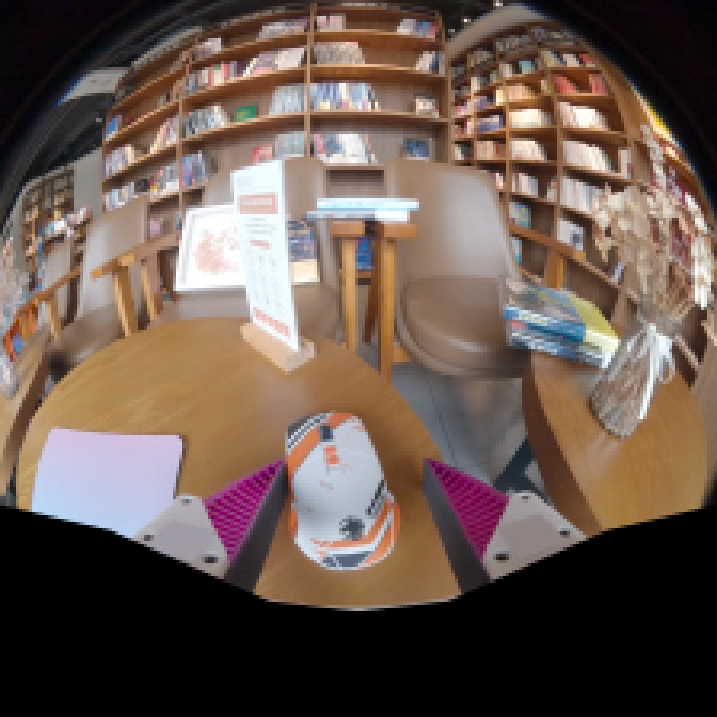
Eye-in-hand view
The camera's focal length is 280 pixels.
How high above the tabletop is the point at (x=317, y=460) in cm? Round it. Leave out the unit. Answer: 6
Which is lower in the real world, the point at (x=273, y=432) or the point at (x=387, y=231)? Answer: point at (x=273, y=432)
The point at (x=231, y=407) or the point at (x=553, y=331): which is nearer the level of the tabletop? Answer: point at (x=231, y=407)
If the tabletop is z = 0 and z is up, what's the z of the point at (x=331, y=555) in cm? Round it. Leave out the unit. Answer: 3
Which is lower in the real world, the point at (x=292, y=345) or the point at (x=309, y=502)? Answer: point at (x=292, y=345)
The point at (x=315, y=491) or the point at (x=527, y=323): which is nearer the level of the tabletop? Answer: point at (x=527, y=323)
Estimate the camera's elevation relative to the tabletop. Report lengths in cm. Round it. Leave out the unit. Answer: 19
